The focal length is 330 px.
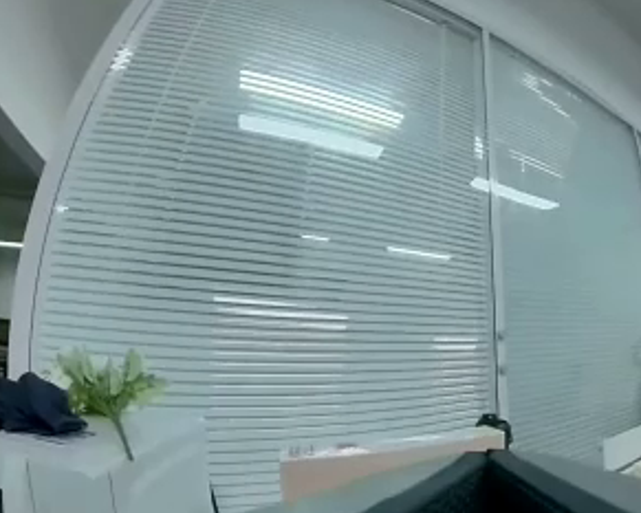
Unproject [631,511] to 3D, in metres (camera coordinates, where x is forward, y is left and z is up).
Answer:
(0.037, -0.059, -0.057)

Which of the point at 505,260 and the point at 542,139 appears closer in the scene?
the point at 505,260

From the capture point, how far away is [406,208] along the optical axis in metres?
0.870

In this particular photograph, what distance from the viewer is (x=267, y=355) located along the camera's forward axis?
728 mm

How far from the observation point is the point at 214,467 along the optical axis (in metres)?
0.647

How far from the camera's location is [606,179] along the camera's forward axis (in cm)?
106.8

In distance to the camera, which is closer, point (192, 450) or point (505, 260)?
point (192, 450)

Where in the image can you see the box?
(390, 459)

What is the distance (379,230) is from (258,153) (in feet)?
1.137

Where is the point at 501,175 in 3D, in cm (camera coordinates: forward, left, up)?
(93.9, -54.9, 27.6)

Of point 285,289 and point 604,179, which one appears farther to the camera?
point 604,179

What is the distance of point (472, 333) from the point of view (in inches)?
31.79

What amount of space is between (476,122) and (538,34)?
0.800 m

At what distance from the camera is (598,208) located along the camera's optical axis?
100.9 cm

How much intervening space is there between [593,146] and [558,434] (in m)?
1.256

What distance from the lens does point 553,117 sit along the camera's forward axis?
1.079 meters

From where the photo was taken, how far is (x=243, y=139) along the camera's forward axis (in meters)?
0.844

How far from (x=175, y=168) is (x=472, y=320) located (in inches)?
32.16
